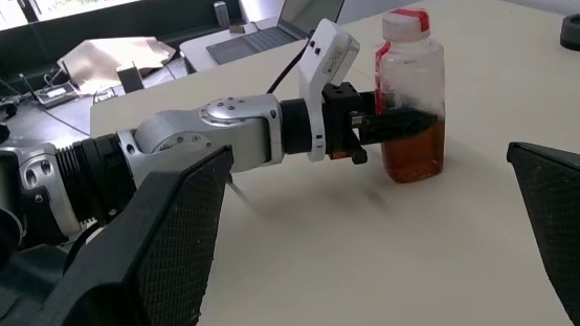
Judging by the image, how wide do you think the drink near (413, 155) is?
(A) 12.8 cm
(B) 19.1 cm
(C) 5.8 cm
(D) 8.6 cm

(C) 5.8 cm

